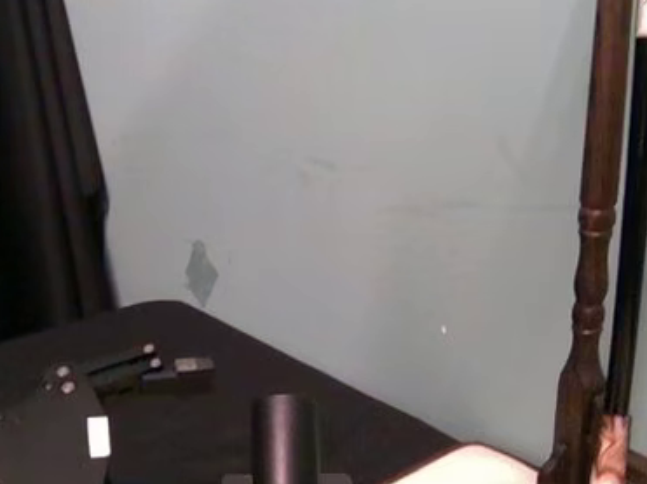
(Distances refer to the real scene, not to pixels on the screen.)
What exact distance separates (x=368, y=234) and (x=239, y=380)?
0.169 metres

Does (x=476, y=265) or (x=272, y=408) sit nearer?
(x=272, y=408)

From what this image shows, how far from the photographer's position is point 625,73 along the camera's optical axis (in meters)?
0.254

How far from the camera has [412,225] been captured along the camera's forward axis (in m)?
0.489

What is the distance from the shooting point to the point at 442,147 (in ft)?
1.493

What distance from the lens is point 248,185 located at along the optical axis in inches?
24.49

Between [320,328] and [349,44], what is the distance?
23.6cm

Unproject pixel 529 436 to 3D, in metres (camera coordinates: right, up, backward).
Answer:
(0.130, -0.125, -0.446)

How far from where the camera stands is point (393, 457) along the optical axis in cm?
46.4

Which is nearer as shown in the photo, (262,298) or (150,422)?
(150,422)

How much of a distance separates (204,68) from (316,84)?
152mm

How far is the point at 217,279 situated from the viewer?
2.294ft

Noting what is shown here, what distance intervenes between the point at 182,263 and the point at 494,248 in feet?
1.330

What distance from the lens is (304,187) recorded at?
22.26 inches

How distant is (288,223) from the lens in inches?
23.30

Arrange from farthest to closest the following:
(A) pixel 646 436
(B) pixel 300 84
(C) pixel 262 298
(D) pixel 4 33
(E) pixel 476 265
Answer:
(D) pixel 4 33, (C) pixel 262 298, (B) pixel 300 84, (E) pixel 476 265, (A) pixel 646 436

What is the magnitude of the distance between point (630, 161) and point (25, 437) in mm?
243

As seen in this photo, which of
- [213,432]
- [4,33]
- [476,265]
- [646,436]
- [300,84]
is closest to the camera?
[646,436]

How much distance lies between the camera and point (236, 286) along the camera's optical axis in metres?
0.676

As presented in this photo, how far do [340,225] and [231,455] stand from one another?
0.194 metres

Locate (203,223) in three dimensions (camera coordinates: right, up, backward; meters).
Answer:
(-0.123, 0.018, -0.694)

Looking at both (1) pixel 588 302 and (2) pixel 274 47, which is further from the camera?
(2) pixel 274 47

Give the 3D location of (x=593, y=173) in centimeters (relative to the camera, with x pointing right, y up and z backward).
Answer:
(9.8, 2.5, -26.4)
